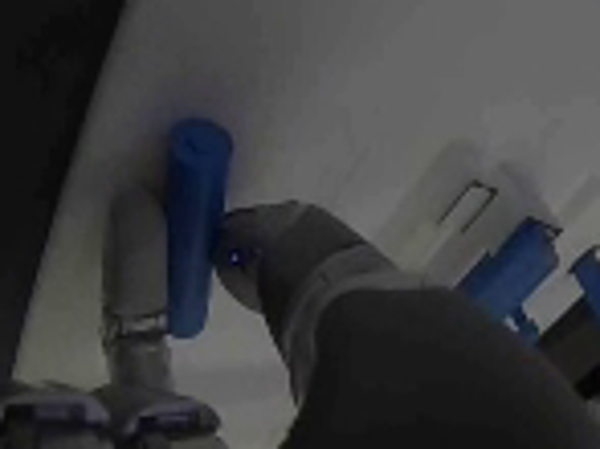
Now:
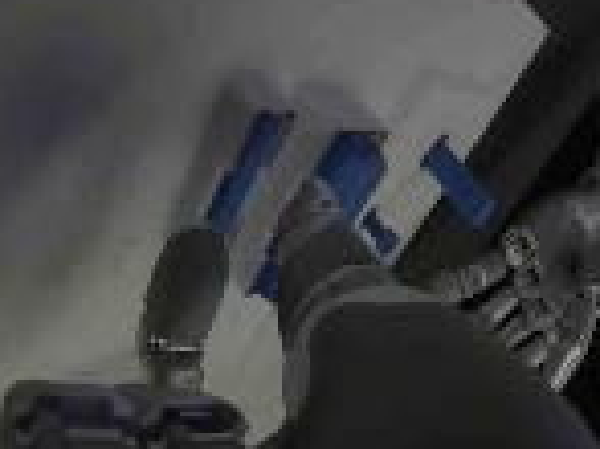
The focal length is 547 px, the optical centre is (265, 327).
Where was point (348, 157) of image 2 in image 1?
[528, 244]
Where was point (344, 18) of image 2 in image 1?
[540, 112]
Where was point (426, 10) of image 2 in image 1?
out of view
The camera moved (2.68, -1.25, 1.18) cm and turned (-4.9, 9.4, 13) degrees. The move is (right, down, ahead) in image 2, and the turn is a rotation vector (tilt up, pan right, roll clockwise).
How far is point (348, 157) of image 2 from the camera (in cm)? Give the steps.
In image 1: (528, 244)
Lens distortion: too large to triangulate
Depth ≈ 18.9 cm
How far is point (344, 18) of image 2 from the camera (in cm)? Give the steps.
In image 1: (540, 112)
Lens distortion: too large to triangulate
Depth ≈ 18.6 cm
